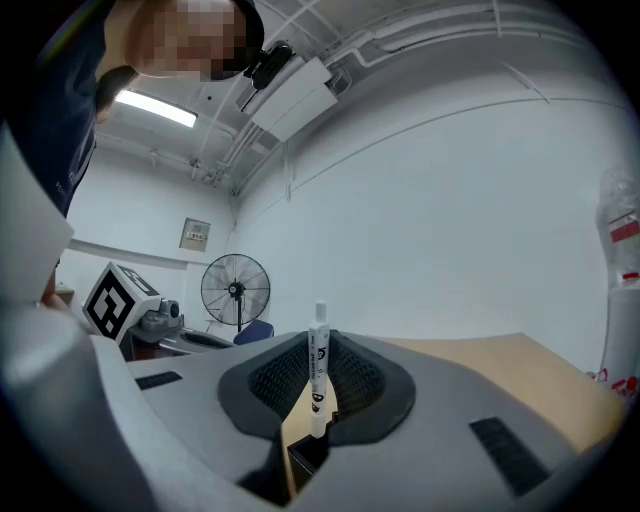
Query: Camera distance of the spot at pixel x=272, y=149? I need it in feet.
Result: 6.2 feet
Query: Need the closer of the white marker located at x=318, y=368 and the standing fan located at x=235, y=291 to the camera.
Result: the white marker
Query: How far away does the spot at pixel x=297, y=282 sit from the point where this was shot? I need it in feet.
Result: 4.1 feet
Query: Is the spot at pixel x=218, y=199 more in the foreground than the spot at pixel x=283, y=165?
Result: no
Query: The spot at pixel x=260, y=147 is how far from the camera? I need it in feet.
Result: 6.2 feet
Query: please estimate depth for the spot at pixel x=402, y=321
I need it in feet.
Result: 2.3 feet
